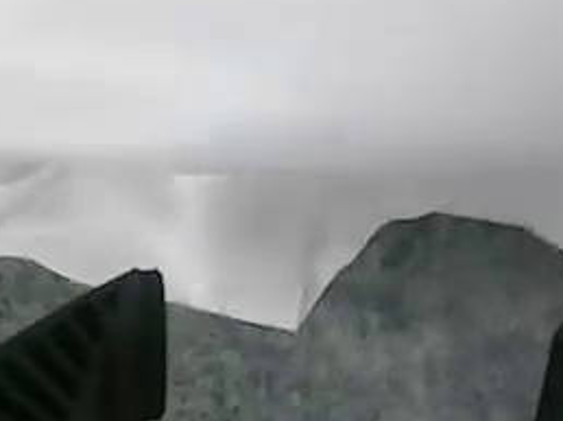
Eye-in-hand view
Query: Find the distance between the surface at 548,31 and the camera.
Result: About 15.0 cm.
Query: How much is the distance from the surface at 350,358 to the surface at 156,221?
Result: About 4.2 cm.
Query: At what distance from the camera does the surface at 156,221 appear?
Result: About 15.8 cm.
Query: How far does the surface at 199,271 lie from the point of view of this shot?
Result: About 16.1 cm.
Query: distance from the surface at 422,306 to the surface at 548,31?
Result: About 5.0 cm.
Query: Now find how far the surface at 184,62 is from the surface at 199,271.
Result: About 3.5 cm.
